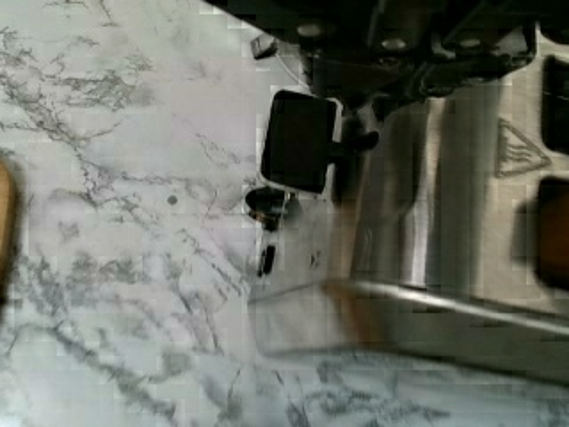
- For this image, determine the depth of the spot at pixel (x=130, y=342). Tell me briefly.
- Estimated at 32.5 centimetres.
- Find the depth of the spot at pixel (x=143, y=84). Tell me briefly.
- About 36.4 centimetres.
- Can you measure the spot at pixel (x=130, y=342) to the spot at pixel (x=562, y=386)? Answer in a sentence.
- It comes to 23.0 centimetres.
